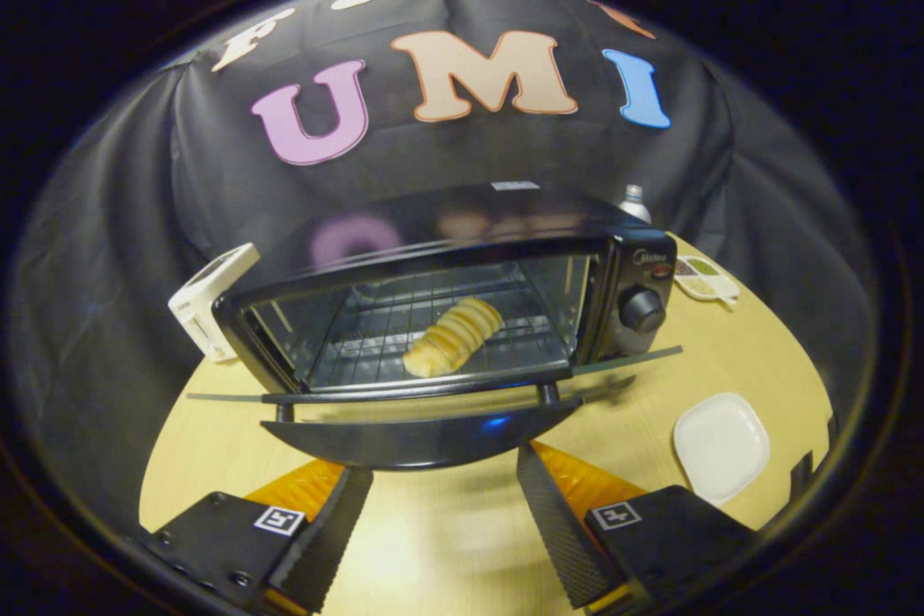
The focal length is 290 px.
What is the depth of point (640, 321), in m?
0.161
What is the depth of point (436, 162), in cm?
52.6
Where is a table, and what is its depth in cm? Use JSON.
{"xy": [675, 359], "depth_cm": 28.9}
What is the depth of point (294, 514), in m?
0.065
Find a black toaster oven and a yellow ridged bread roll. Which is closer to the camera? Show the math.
Black toaster oven: at (630, 260), depth: about 14.7 cm
Yellow ridged bread roll: at (453, 337), depth: about 22.5 cm
Comparison: 14.7 < 22.5
Answer: black toaster oven
